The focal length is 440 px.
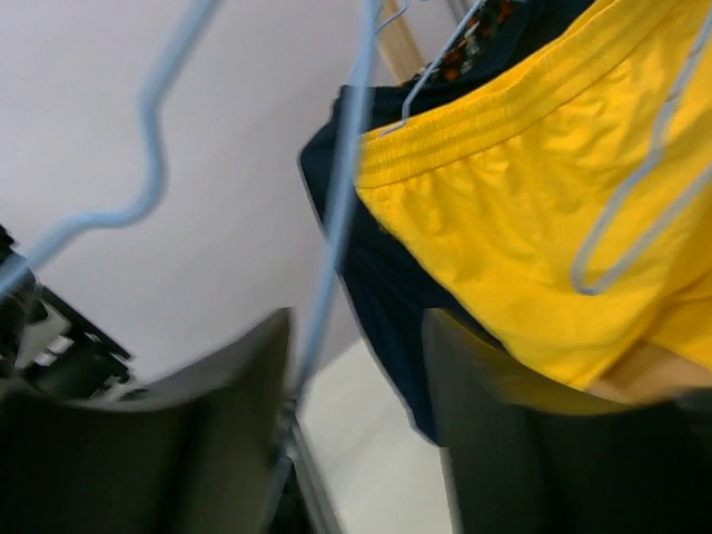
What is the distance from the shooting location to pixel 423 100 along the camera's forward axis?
1.400ft

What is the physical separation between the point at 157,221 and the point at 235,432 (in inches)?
28.10

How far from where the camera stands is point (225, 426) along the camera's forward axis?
88 mm

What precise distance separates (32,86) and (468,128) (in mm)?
537

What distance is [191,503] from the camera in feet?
0.24

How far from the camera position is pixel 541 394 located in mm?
81

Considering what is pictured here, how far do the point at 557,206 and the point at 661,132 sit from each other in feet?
0.33

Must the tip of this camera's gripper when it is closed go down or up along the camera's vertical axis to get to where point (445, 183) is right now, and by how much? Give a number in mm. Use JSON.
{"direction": "up", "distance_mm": 101}

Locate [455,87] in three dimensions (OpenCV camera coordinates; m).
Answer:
(0.091, -0.177, 0.419)

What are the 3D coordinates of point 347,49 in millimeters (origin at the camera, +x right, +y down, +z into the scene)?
(-23, -378, 742)

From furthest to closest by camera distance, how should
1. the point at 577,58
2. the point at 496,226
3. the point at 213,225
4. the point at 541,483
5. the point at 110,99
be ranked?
1. the point at 213,225
2. the point at 110,99
3. the point at 496,226
4. the point at 577,58
5. the point at 541,483

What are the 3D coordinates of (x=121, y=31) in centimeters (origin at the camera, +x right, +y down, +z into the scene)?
(-30.9, -30.8, 55.6)

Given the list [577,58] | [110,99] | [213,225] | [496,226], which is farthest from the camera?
[213,225]

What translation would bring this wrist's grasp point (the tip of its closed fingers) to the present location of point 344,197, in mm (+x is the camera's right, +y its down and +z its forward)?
(-16, -90, 291)

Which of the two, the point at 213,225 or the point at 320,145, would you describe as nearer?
the point at 320,145

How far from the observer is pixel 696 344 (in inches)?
18.75

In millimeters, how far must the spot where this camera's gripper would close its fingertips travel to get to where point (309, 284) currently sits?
737

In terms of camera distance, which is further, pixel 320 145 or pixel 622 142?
pixel 320 145

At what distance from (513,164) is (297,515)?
0.54 m

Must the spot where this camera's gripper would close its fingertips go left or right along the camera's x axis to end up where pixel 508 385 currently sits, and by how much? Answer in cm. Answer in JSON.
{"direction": "right", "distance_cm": 3.1}

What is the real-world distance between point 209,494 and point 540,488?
57 millimetres

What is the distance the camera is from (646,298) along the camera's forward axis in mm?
427

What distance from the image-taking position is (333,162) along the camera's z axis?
0.47 metres

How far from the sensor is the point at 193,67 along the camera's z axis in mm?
655

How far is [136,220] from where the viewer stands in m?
0.69

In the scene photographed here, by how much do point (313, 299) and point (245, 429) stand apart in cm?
79.8
